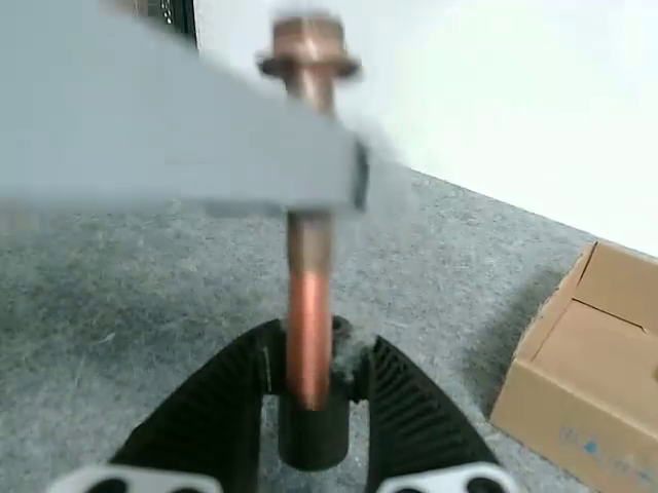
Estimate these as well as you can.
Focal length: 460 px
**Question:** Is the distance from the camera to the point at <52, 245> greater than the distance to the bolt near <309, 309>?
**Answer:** Yes.

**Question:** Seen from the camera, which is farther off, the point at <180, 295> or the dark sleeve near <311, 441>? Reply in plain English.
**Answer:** The point at <180, 295>.

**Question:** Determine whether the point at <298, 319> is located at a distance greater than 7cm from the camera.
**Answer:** Yes.

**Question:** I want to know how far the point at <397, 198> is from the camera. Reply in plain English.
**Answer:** It's about 47.6cm away.

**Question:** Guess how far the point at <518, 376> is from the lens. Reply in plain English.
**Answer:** Approximately 22.9cm.

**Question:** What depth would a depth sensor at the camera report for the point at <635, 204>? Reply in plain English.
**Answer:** Depth: 41.4cm.

